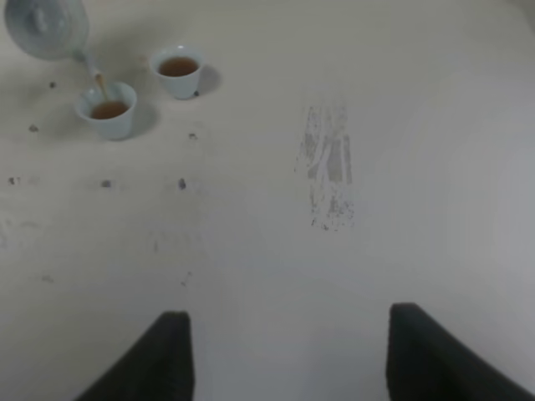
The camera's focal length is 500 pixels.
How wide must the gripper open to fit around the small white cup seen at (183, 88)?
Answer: Approx. 5.3 centimeters
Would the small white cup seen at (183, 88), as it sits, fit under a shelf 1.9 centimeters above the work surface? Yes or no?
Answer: No
